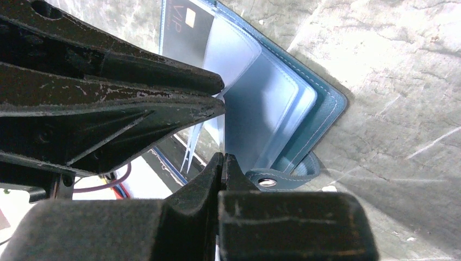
Q1. From the camera's viewpoint, on which side of the dark credit card near <187, 19> is the wallet near <285, 105> not located: right or left?
A1. Left

Q2. If the arm adds an item to the left end of the row formed by the wallet near <285, 105> and the dark credit card near <187, 19>, which one does it go next to, the dark credit card near <187, 19> or the wallet near <285, 105>?
A2. The dark credit card

